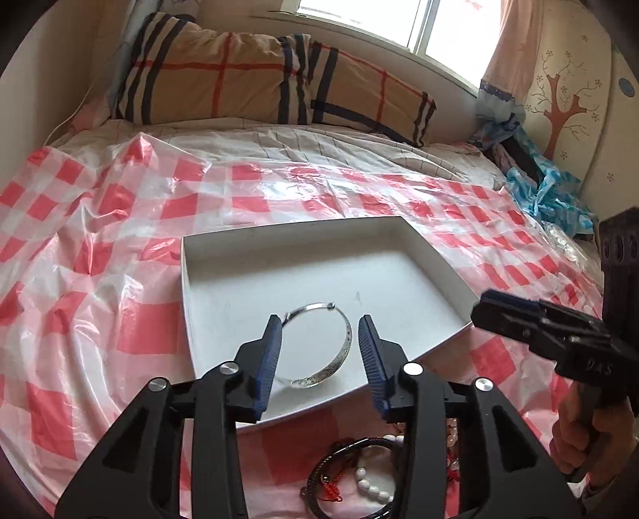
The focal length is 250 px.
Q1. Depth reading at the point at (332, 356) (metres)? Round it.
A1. 0.20

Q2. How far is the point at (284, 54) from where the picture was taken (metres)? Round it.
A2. 0.57

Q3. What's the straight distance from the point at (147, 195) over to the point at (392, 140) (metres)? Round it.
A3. 0.84

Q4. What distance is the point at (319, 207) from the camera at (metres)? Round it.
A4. 0.40

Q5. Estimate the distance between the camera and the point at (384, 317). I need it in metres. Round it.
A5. 0.24

